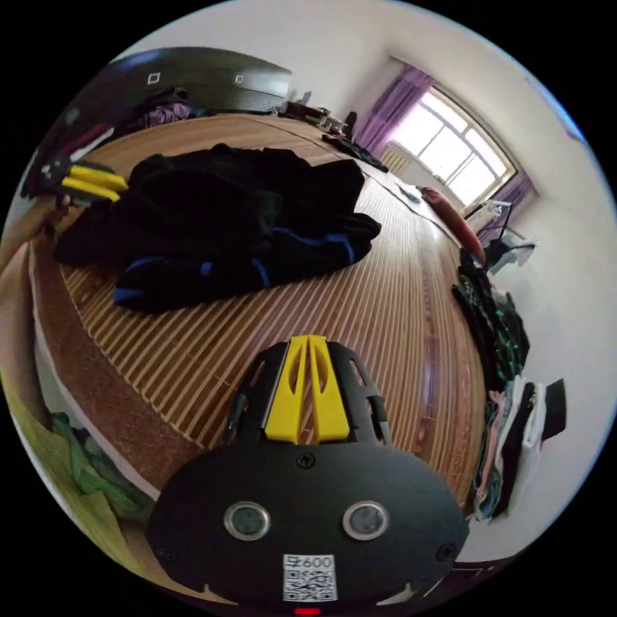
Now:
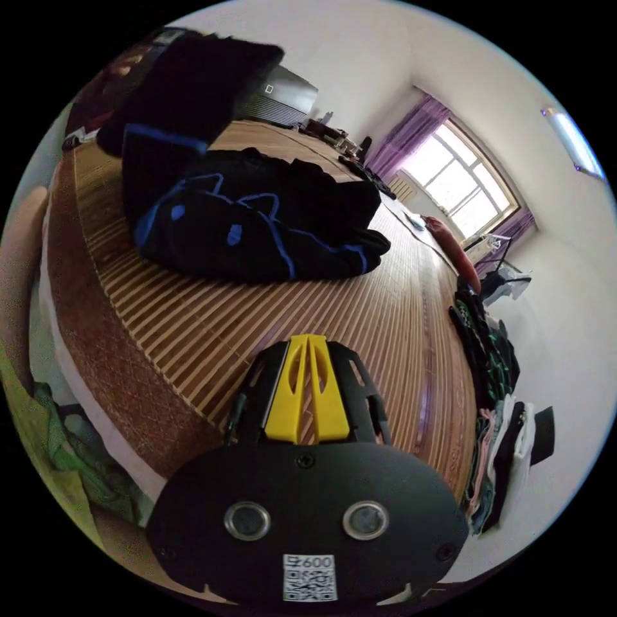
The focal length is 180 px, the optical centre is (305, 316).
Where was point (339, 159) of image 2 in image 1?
[323, 138]
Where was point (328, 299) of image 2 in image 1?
[313, 300]
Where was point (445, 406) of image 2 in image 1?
[450, 395]
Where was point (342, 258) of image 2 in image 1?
[325, 252]
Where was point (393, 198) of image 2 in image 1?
[385, 171]
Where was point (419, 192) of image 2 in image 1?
[412, 162]
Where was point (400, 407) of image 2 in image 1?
[400, 402]
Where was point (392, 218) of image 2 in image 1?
[385, 193]
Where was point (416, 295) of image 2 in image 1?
[416, 276]
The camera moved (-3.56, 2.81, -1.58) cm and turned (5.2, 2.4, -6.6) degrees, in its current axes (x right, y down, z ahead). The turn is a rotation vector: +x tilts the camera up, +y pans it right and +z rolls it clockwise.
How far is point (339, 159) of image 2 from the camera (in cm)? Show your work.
In image 1: (323, 138)
Lens distortion: too large to triangulate
Depth ≈ 113.4 cm
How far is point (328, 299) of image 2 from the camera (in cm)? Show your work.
In image 1: (313, 300)
Lens distortion: small
With the camera's turn undone = (313, 300) rotated by (-5.2, -2.4, 6.6) degrees = (306, 317)
Parallax in x = 306 - 328 = -22 px
Pixels from centre = 306 - 305 = 1 px
Depth = (focal length × move right - pixels from centre × move ahead) / parallax = (180 × (-3.56) - 1 × (-1.58)) / (-22) = (-640.8 - (-1.58)) / (-22) = -639.22 / (-22) = 29.1 cm
